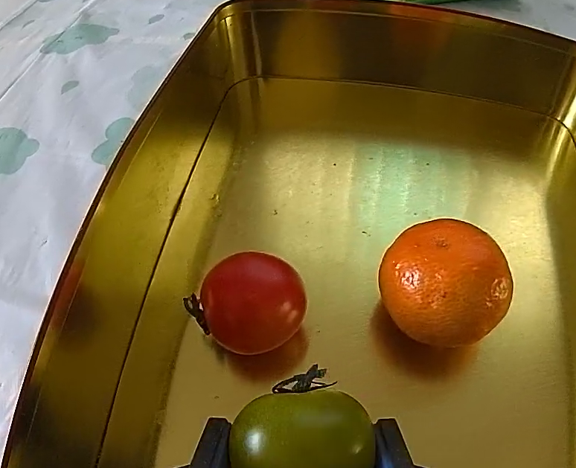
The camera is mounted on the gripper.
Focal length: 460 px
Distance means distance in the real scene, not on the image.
Prompt: what is distance between the spot at pixel x=170, y=3 and the spot at pixel x=212, y=322
No need to be exact. Write numbers in words.
Response: twenty-eight centimetres

Prompt: From the camera, how far is the spot at pixel x=517, y=155? No need to be exact. Write numbers in words.
Response: nineteen centimetres

Prompt: Say the depth of the spot at pixel x=170, y=3. No need to be exact. Write numbers in words.
Response: thirty-one centimetres

Prompt: Determine whether the spot at pixel x=68, y=295 is positioned at a distance of less than 17 centimetres from the camera.
Response: yes

Prompt: Guess how far the spot at pixel x=212, y=322 is from the lens. No need to be exact. Write numbers in words.
Response: thirteen centimetres

Prompt: What depth does the camera see the spot at pixel x=186, y=392 at? No need to be exact. Write numbers in words.
Response: fourteen centimetres

Prompt: Checking: how far is the spot at pixel x=568, y=327 from the spot at pixel x=68, y=295? No need to be exact. Write numbers in words.
Response: sixteen centimetres

